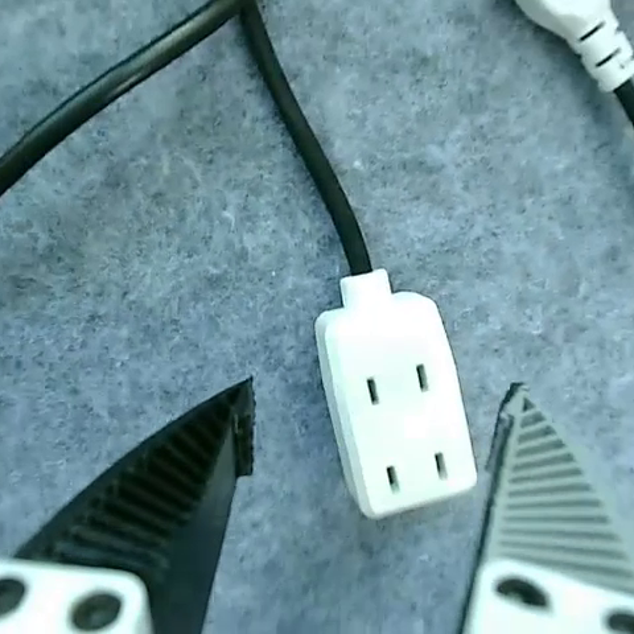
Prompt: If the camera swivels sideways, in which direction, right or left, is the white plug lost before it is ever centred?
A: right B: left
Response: B

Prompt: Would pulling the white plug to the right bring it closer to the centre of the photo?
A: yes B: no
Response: B

